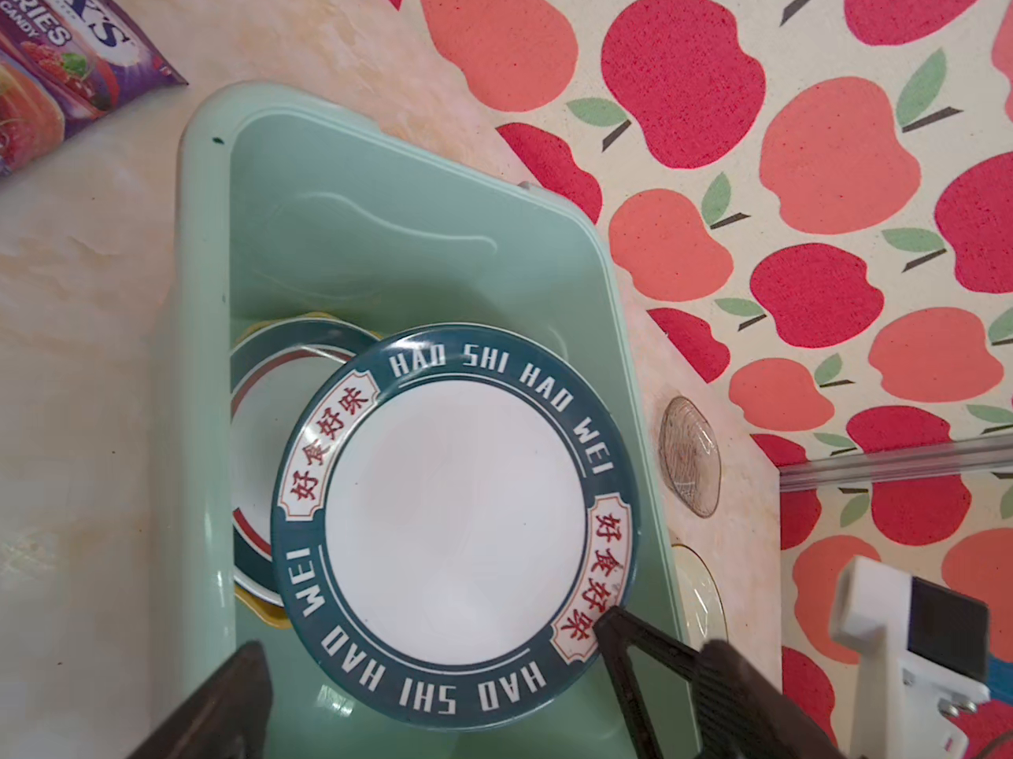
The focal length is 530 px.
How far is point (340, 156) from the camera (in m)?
0.240
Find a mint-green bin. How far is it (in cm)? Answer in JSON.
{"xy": [332, 221], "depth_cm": 28.3}
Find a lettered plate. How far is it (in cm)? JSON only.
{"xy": [452, 509], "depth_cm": 26.4}
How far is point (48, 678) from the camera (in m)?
0.257
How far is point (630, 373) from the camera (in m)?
0.339
